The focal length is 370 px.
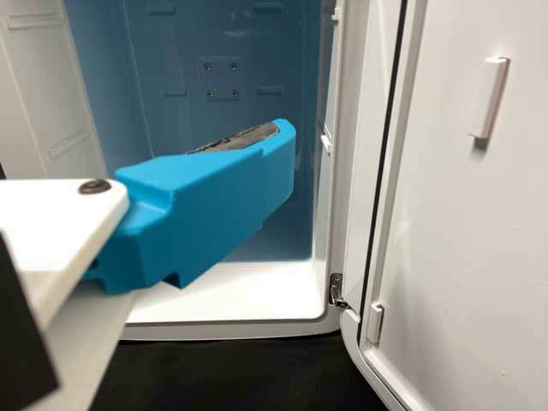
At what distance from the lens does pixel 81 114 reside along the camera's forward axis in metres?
0.319

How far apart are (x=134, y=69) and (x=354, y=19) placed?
285 mm

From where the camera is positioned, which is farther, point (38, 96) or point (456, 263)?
point (38, 96)

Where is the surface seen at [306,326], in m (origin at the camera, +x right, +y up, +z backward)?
(0.033, -0.112, -0.348)

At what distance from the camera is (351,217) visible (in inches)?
11.07

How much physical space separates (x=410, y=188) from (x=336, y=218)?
0.078m

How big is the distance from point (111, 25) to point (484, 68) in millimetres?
360

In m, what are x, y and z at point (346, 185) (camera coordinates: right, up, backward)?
(0.056, 0.015, -0.276)

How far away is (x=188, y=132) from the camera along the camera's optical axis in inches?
18.33

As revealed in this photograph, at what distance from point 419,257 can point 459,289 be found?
30 mm

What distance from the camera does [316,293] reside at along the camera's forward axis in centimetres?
36.6

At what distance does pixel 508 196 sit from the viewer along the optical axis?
169mm

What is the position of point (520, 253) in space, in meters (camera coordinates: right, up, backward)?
(0.113, -0.022, -0.170)

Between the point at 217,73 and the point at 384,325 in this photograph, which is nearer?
the point at 384,325

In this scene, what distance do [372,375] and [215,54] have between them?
1.186 ft

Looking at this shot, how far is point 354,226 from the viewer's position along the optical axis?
27.8cm

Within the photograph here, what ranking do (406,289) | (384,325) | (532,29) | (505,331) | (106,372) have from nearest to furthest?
(532,29), (505,331), (406,289), (384,325), (106,372)

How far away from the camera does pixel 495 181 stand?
17.4cm

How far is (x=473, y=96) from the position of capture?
17.4cm

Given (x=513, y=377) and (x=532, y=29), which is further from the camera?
(x=513, y=377)

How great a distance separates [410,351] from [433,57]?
0.189 meters

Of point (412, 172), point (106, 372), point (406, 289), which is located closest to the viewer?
point (412, 172)

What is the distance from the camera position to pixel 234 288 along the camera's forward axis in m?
0.383
